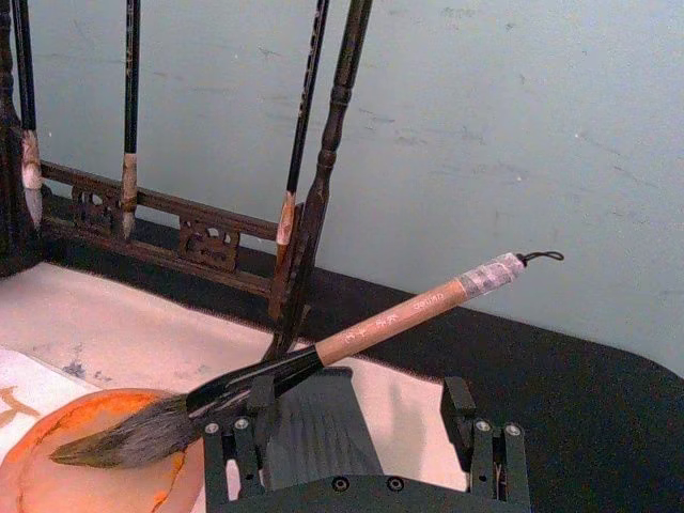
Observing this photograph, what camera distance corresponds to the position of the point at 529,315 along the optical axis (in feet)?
1.584

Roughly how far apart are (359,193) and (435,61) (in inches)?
6.01

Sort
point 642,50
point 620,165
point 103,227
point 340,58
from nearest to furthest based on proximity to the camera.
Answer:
1. point 340,58
2. point 103,227
3. point 642,50
4. point 620,165

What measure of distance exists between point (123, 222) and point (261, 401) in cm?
23.1

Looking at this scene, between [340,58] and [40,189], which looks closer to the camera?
[340,58]

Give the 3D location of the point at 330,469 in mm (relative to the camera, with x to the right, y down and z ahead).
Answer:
(-4, 104, 204)

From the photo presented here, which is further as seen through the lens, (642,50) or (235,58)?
(235,58)

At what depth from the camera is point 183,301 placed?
1.239 ft

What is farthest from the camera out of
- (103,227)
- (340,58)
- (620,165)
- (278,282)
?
(620,165)

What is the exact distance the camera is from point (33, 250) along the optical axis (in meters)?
0.377

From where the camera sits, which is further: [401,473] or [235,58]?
[235,58]

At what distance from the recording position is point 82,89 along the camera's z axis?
0.490 meters

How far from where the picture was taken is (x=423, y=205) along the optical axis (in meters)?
0.460

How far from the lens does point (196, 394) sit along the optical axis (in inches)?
8.70

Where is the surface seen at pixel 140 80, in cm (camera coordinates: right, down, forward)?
(-22.5, -19.9, 47.2)

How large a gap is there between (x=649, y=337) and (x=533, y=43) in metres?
0.341

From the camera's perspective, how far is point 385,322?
8.50 inches

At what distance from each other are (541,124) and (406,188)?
14.4 centimetres

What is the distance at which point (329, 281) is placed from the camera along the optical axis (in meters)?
0.479

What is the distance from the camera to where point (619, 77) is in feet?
1.240

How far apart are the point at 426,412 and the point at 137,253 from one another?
25.7cm

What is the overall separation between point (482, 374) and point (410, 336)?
72 mm

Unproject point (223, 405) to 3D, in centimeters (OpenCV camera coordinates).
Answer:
(-6.0, 7.8, 21.9)
